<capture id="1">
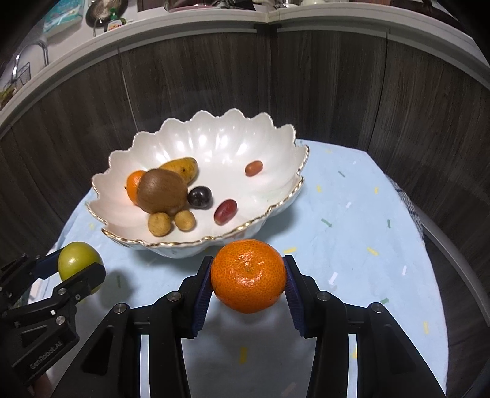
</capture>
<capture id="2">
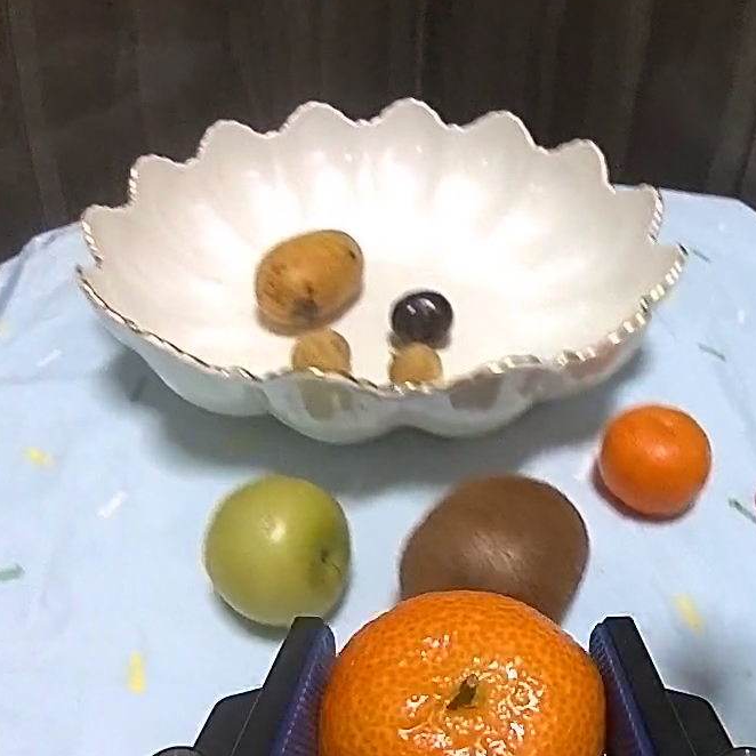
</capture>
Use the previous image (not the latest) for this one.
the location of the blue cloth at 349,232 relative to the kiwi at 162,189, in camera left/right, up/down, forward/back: 0.209 m right, 0.048 m down and 0.010 m forward
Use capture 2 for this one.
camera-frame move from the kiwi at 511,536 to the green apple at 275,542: 0.069 m left, 0.002 m down and 0.000 m back
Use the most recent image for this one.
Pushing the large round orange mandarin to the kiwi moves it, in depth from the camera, farther
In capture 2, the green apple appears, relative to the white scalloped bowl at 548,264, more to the left.
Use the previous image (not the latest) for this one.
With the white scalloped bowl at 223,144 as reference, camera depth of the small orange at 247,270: closer.
